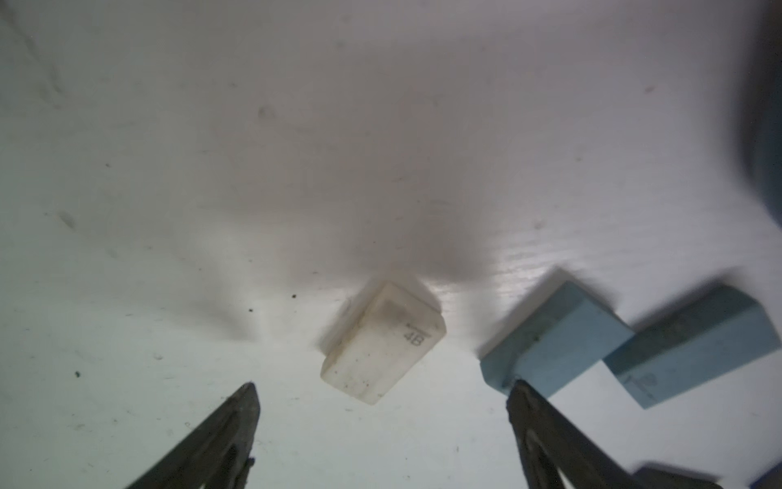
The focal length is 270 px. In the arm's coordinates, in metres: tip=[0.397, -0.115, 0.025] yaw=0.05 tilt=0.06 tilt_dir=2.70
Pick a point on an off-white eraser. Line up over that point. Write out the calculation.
Off-white eraser: at (397, 330)
Spot straight below the gripper: (387, 379)
Offset right in the image ~ 0.003 m
Offset up in the image ~ 0.022 m
Image right, in the arm's axes = (cos(yaw), sin(yaw)) = (cos(0.05), sin(0.05)) = (0.999, 0.050)
Image up, in the arm's axes = (-sin(yaw), cos(yaw)) = (-0.050, 0.999)
Move = offset right * image right + offset up * image up = 0.003 * (0.999, 0.050) + 0.022 * (-0.050, 0.999) = (0.002, 0.022) m
Goal = tip + move = (0.397, -0.115) + (0.002, 0.022) = (0.399, -0.093) m
Length of the move = sqrt(0.002**2 + 0.022**2) = 0.022 m
Lined up before the move (within 0.02 m)? 0.022 >= 0.02, so no
